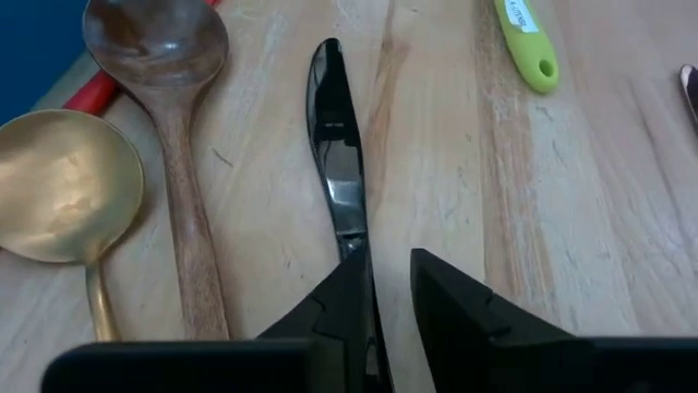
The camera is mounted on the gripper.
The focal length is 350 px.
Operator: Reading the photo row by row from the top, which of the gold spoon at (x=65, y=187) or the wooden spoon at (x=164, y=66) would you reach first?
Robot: the wooden spoon
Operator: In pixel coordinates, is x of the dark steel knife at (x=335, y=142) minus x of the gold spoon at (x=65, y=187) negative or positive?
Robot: positive
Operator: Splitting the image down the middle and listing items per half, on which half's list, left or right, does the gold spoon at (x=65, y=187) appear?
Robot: left
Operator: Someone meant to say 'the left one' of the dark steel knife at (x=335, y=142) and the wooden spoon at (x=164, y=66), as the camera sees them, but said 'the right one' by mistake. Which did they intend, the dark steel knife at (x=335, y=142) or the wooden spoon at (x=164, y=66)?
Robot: the wooden spoon
